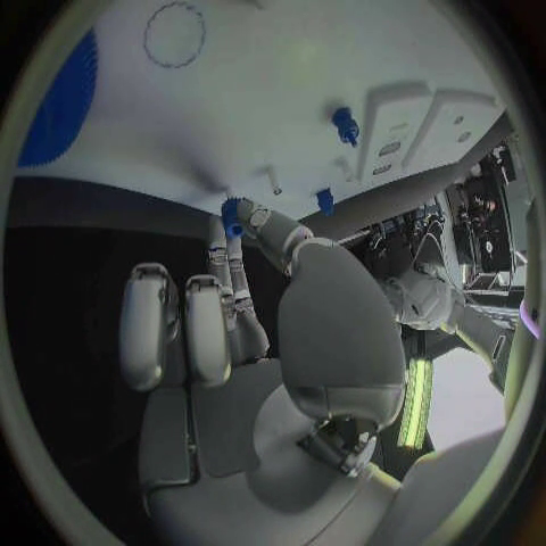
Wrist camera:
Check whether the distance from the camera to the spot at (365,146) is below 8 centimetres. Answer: No.
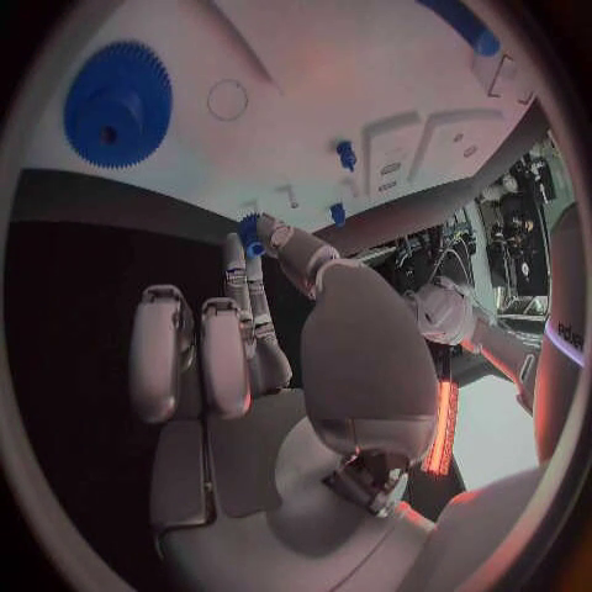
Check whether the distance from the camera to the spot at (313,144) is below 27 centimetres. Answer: Yes.
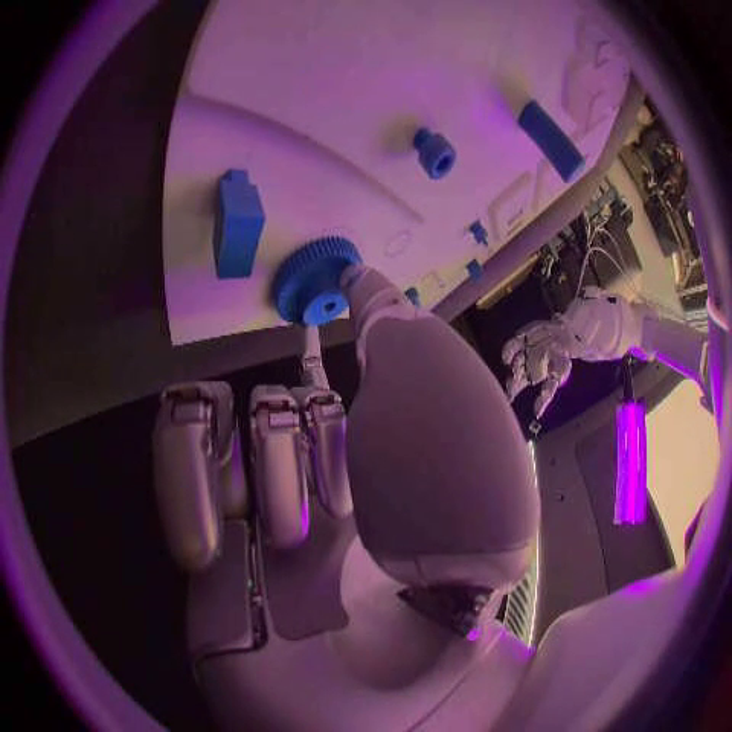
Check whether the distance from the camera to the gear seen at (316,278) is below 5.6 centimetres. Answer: No.
